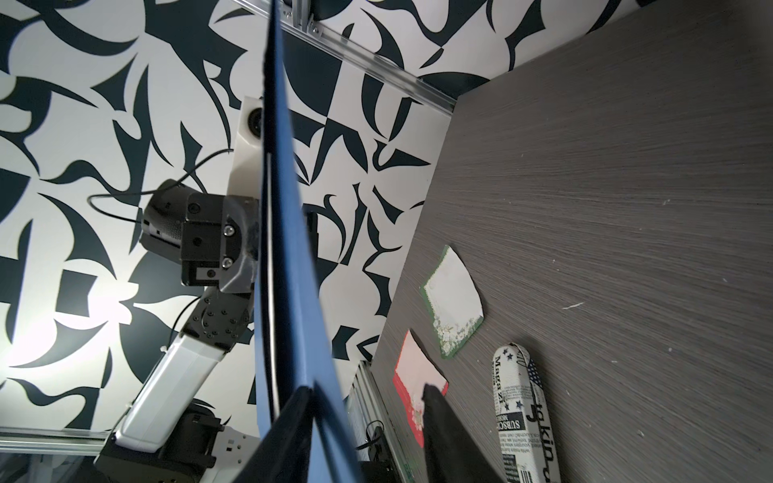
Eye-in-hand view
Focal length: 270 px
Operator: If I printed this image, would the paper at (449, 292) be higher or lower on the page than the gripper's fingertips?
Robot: Higher.
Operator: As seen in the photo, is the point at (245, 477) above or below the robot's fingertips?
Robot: Below.
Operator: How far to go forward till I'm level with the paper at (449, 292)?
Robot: 354 mm.
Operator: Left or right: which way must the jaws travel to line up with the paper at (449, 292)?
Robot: Right.
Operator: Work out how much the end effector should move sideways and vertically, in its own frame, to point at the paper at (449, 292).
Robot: 141 mm right and 215 mm down.
